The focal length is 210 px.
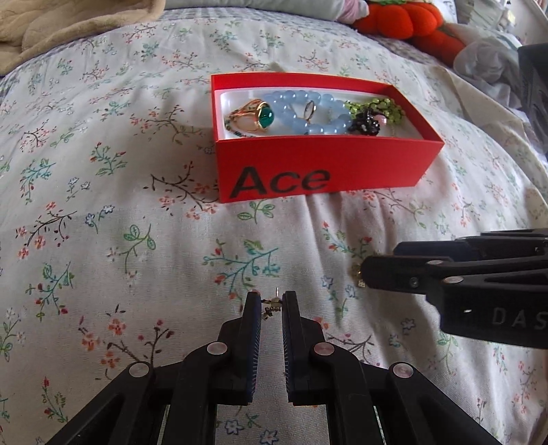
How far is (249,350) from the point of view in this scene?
0.250ft

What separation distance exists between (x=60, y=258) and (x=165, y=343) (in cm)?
9.3

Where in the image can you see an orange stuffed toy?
(400,20)

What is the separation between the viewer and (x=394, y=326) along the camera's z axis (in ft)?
0.457

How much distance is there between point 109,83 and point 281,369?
0.397m

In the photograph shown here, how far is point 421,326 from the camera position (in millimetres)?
135

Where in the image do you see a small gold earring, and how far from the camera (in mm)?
[272,306], 140 mm

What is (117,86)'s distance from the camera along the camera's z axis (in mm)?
249

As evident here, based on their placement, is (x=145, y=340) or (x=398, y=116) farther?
(x=398, y=116)

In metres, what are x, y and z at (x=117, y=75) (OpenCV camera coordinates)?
(-0.244, -0.240, 0.281)

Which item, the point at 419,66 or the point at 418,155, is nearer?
the point at 418,155

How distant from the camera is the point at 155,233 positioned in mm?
149

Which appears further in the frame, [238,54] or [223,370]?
[238,54]

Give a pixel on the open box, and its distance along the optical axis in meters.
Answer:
(325, 164), 0.161 meters

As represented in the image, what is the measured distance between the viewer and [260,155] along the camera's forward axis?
142mm

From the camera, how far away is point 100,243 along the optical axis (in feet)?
0.443

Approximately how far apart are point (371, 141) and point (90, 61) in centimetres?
47.3

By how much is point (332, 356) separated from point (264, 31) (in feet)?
1.560

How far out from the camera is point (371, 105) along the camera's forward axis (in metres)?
0.199

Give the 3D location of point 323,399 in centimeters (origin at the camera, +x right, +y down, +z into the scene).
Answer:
(1.5, 5.2, 6.5)

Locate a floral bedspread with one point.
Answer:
[102,212]
